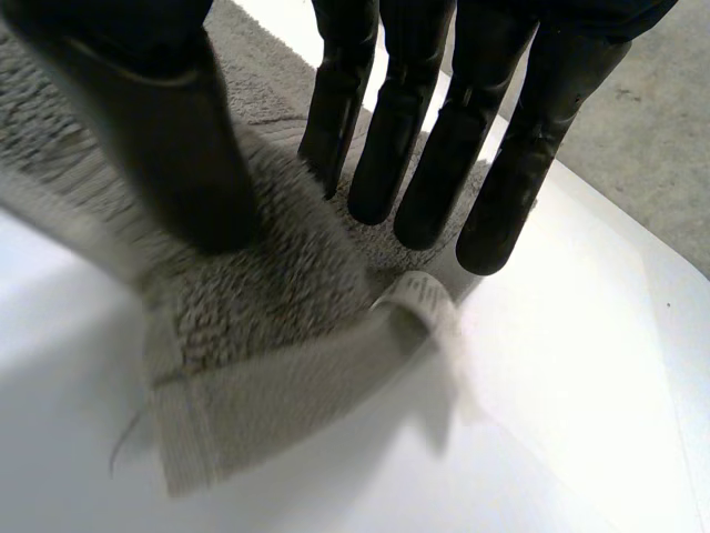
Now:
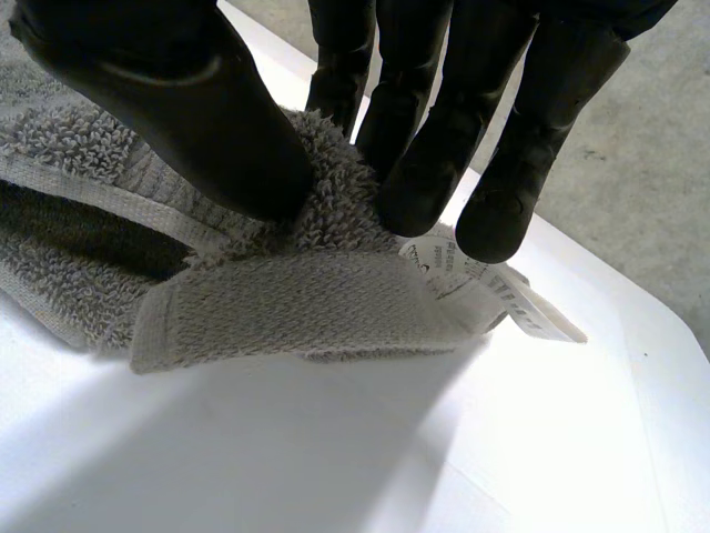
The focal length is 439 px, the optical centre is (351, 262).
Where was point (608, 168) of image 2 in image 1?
[642, 110]
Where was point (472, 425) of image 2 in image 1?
[472, 340]
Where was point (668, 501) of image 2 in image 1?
[690, 445]
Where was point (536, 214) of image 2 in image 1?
[558, 161]
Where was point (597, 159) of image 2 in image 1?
[631, 99]
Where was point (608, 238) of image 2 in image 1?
[634, 188]
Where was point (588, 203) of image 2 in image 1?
[616, 150]
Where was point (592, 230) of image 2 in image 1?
[618, 179]
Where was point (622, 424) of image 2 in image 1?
[643, 364]
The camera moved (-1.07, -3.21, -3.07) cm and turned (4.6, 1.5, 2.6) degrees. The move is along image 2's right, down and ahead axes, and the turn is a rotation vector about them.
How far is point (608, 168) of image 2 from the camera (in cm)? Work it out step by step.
Match in image 1: (642, 110)
Lens distortion: small
Without the rotation = (642, 110) rotated by (-4.6, -1.5, -2.6) degrees = (613, 138)
Shift in y = 138 - 168 = -30 px
Pixels from centre = 138 - 262 = -124 px
Depth = (focal length * move down - pixels from centre * move ahead) / shift = (439 * (-3.21) - (-124) * (-3.07)) / (-30) = (-1409.19 - 380.68) / (-30) = -1789.87 / (-30) = 59.7 cm
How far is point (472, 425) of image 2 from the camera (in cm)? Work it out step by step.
Match in image 1: (472, 340)
Lens distortion: small
Without the rotation = (472, 340) rotated by (-4.6, -1.5, -2.6) degrees = (466, 371)
Shift in y = 371 - 425 = -54 px
Pixels from centre = 371 - 262 = 109 px
Depth = (focal length * move down - pixels from centre * move ahead) / shift = (439 * (-3.21) - 109 * (-3.07)) / (-54) = (-1409.19 - (-334.63)) / (-54) = -1074.56 / (-54) = 19.9 cm
